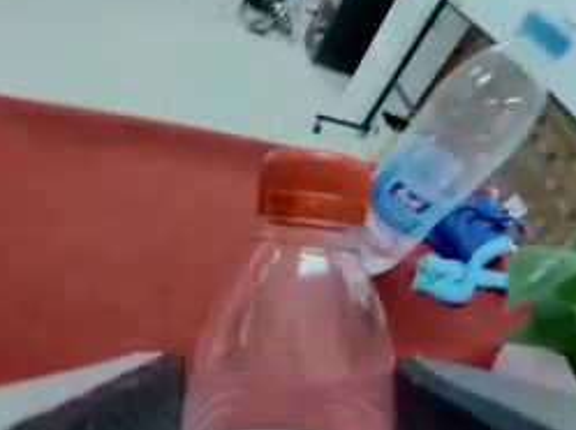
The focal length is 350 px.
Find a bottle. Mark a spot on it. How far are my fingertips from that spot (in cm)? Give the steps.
Where the fingertips would meet: at (266, 350), depth ≈ 10.7 cm
Bottle: at (484, 105), depth ≈ 18.3 cm
Ahead = object depth − fingertip depth = 18.3 − 10.7 = 7.6 cm
Right of the fingertips ≈ 12.1 cm
Down from the fingertips ≈ -10.1 cm
Distance = √(ahead² + right² + down²) = √(7.6² + 12.1² + (-10.1)²) = 17.5 cm
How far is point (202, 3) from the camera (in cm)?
255.8
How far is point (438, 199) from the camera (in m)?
0.223
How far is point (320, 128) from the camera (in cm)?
197.1
